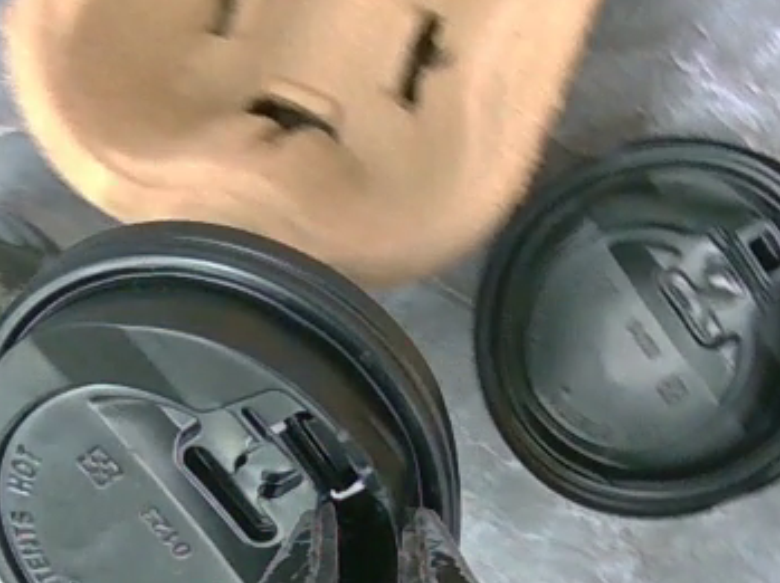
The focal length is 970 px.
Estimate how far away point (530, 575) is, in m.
0.28
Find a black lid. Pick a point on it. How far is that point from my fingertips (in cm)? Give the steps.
Where the fingertips would meet: pixel (372, 530), depth ≈ 15.0 cm
Black lid: pixel (673, 293), depth ≈ 24.3 cm
Forward = object depth − fingertip depth = 24.3 − 15.0 = 9.3 cm
Right of the fingertips ≈ 7.5 cm
Down from the fingertips ≈ -4.9 cm
Straight-line distance = √(forward² + right² + down²) = √(9.3² + 7.5² + (-4.9)²) = 12.9 cm
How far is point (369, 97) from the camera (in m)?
0.22
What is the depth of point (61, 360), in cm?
14.9
